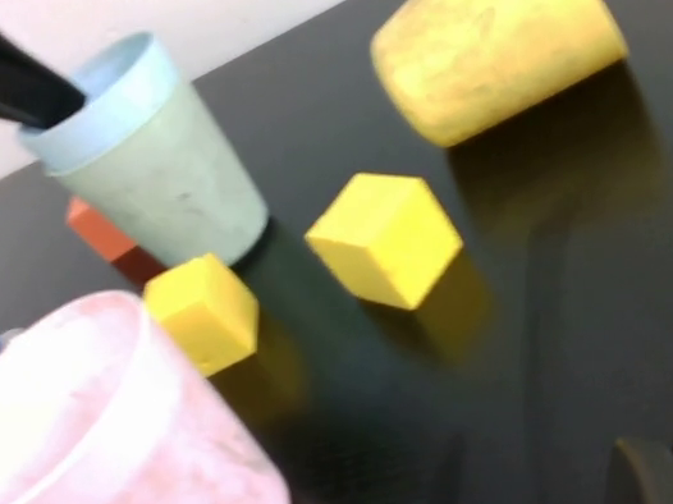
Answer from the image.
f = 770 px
Check whether the distance from the camera to the spot at (x=522, y=68) exceeds 20 inches. Yes or no?
Answer: No
Depth estimate for the spot at (x=601, y=159), please. Tell me briefly.
Answer: Looks like 9.7 inches.
closer to camera: the spot at (x=279, y=74) or the spot at (x=526, y=87)? Tell me briefly.
Answer: The nearer one is the spot at (x=526, y=87).
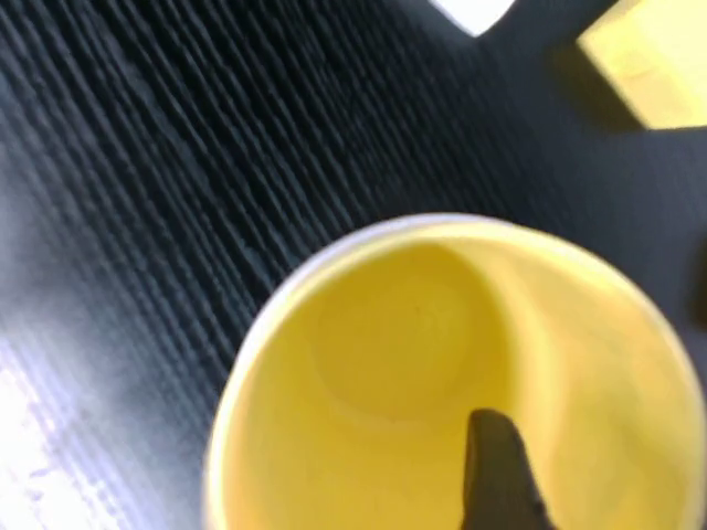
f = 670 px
Check whether the distance from the camera to the spot at (x=574, y=205) exceeds 5 inches. Yes or no?
Answer: Yes
Depth estimate for the spot at (x=584, y=195), please. Tell me briefly.
Answer: Looks like 7.7 inches.
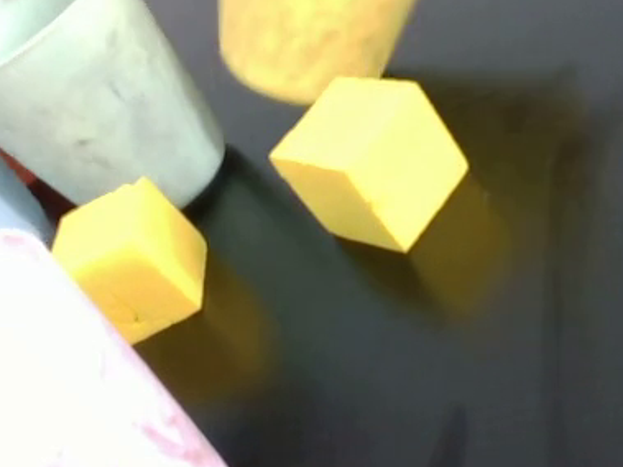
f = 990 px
Check whether the distance from the camera to the spot at (x=553, y=148) exceeds 6 inches. Yes or no?
Answer: Yes
Depth estimate for the spot at (x=590, y=232), please. Tell me briefly.
Answer: Looks like 8.4 inches.
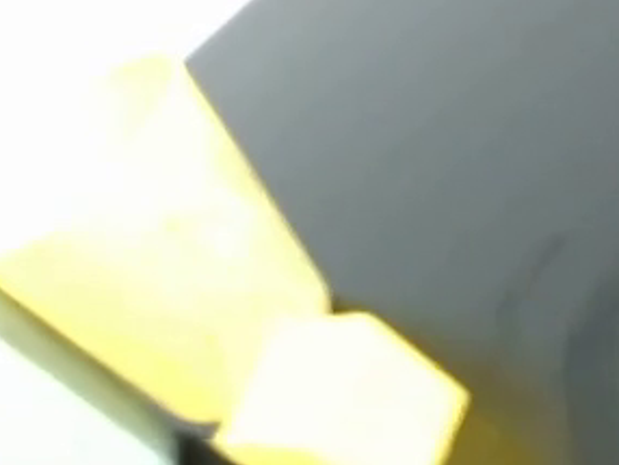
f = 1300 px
Check whether the distance from the camera to the spot at (x=475, y=295) exceeds 5 inches. Yes or no?
Answer: Yes
Depth estimate for the spot at (x=230, y=362), please. Tell me briefly.
Answer: Looks like 11.4 inches.
